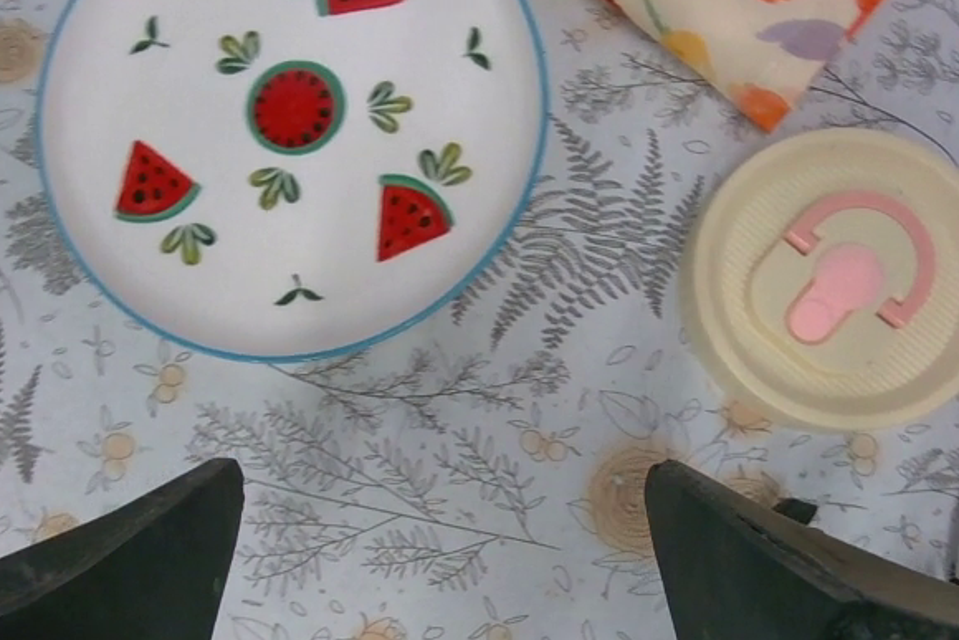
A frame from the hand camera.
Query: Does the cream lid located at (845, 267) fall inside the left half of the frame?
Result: No.
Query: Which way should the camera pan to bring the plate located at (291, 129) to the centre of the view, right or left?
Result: Left.
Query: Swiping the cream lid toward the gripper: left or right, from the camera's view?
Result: Left.
